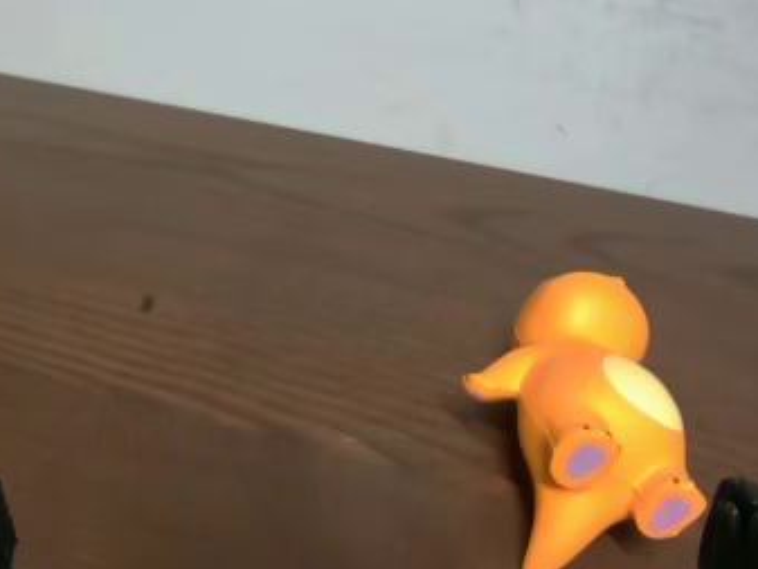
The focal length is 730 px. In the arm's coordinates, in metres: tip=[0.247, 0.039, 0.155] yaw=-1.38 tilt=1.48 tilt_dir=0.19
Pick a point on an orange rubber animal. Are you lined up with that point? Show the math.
Orange rubber animal: at (601, 428)
Going straight down, the gripper lands: below the image
Error right in the image: about 0.106 m
Error up in the image: about 0.133 m
Image right, in the arm's axes = (cos(yaw), sin(yaw)) = (cos(-1.38), sin(-1.38)) = (0.190, -0.982)
Image up, in the arm's axes = (-sin(yaw), cos(yaw)) = (0.982, 0.190)
Move = error right * image right + error up * image up = 0.106 * (0.190, -0.982) + 0.133 * (0.982, 0.190) = (0.151, -0.079) m
Goal = tip + move = (0.247, 0.039) + (0.151, -0.079) = (0.398, -0.040) m
Distance to move = sqrt(0.151^2 + (-0.079)^2) = 0.170 m
Lined up (within 0.02 m)? 0.170 >= 0.02, so no
